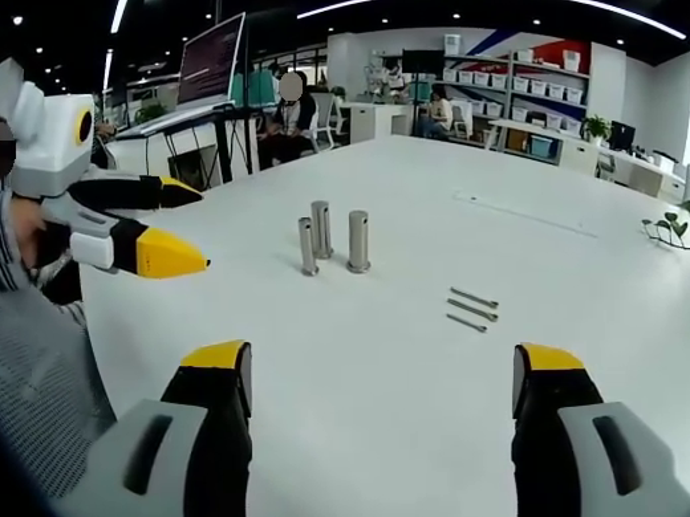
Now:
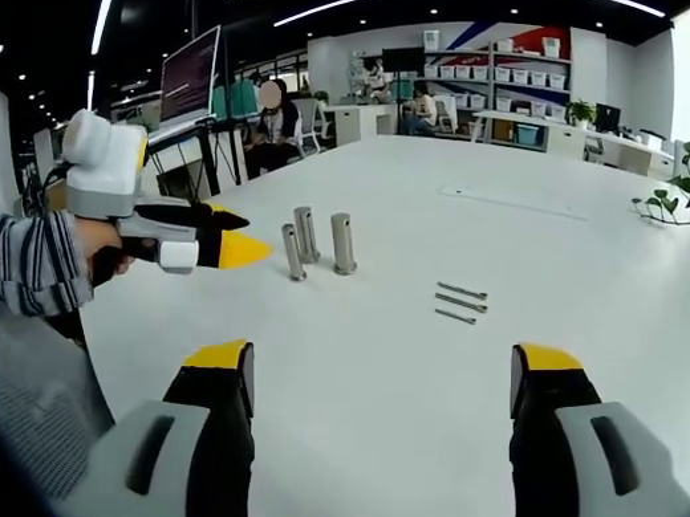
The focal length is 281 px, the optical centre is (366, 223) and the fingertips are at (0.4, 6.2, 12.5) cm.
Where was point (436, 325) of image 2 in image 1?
[446, 330]
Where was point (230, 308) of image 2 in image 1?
[240, 299]
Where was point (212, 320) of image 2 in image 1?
[221, 311]
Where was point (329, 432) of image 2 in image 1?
[334, 433]
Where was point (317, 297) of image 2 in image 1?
[330, 294]
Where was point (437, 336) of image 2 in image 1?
[445, 341]
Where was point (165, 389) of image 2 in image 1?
[163, 388]
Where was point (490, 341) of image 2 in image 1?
[498, 349]
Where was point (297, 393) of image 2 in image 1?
[304, 391]
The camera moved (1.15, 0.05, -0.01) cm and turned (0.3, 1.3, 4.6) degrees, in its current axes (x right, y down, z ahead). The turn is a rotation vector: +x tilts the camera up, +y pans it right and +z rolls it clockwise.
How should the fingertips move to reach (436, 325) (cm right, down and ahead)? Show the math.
Match in image 1: (446, 330)
Lens distortion: too large to triangulate
Estimated depth ≈ 22.7 cm
Right of the camera ≈ 6.1 cm
Down from the camera ≈ 8.9 cm
Offset = (right, down, depth) - fingertips = (6.1, 8.9, 22.7) - (0.4, 6.2, 12.5) = (5.7, 2.7, 10.2) cm
Between the fingers? no
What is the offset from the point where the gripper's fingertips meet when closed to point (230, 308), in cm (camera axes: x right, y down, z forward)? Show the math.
Match in image 1: (240, 299)
Lens distortion: too large to triangulate
Estimated depth ≈ 25.1 cm
Right of the camera ≈ -13.8 cm
Down from the camera ≈ 8.6 cm
Offset = (right, down, depth) - fingertips = (-13.8, 8.6, 25.1) - (0.4, 6.2, 12.5) = (-14.2, 2.4, 12.6) cm
Between the fingers? no
